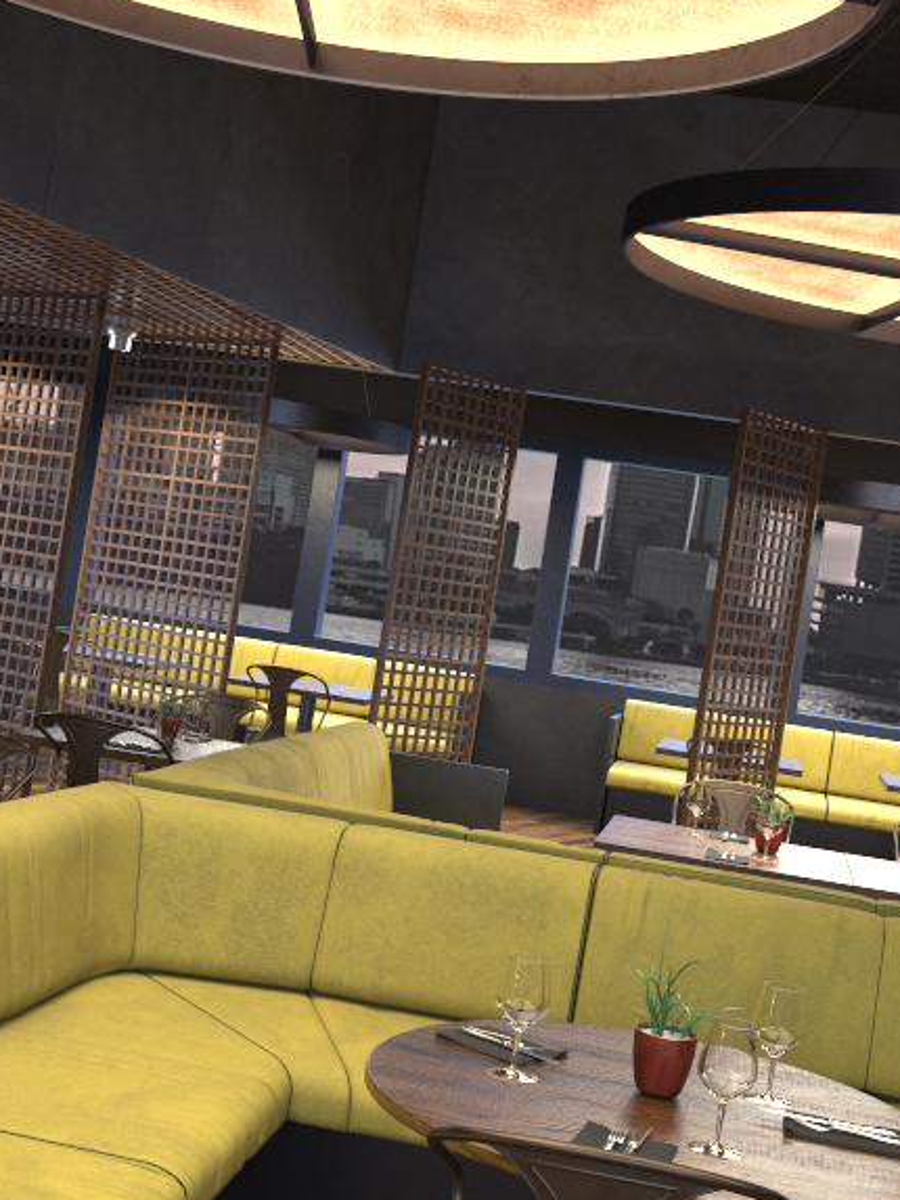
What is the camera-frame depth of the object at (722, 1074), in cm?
296.6
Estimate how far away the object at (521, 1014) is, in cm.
323.5
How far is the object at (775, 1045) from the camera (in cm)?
332.7
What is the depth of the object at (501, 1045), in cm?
340.8
